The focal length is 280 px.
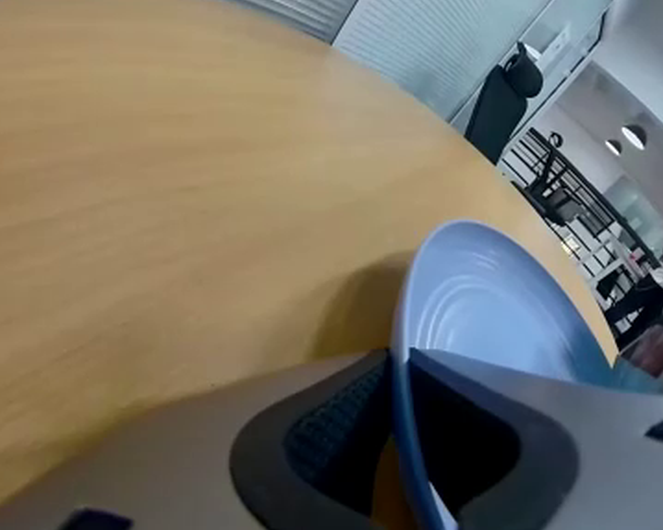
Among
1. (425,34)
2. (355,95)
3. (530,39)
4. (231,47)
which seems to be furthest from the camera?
(530,39)

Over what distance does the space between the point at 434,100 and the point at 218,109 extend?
53.37 inches

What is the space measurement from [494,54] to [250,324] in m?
1.684

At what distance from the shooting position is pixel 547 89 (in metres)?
2.003

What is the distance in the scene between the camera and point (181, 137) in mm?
162

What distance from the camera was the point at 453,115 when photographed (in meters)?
1.411

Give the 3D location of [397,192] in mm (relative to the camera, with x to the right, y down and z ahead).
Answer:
(62, -68, 253)

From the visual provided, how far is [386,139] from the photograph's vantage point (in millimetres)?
331

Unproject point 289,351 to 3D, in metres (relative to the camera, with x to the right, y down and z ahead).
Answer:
(-0.019, 0.037, 0.122)

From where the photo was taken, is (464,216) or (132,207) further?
(464,216)

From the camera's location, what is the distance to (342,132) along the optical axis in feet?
0.914

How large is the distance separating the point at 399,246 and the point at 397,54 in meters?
0.969

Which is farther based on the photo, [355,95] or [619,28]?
[619,28]

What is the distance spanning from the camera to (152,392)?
9.1cm

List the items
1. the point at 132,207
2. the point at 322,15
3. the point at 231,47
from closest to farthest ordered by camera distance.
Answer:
the point at 132,207, the point at 231,47, the point at 322,15

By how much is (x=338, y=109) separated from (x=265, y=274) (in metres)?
0.264

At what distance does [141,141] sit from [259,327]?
0.129 m

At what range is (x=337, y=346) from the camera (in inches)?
5.28

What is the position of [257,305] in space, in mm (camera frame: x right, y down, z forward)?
(-33, 18, 128)

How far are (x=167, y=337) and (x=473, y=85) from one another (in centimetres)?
175.8

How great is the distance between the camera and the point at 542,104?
2260mm

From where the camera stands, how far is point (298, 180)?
194mm

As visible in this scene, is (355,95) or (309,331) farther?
(355,95)
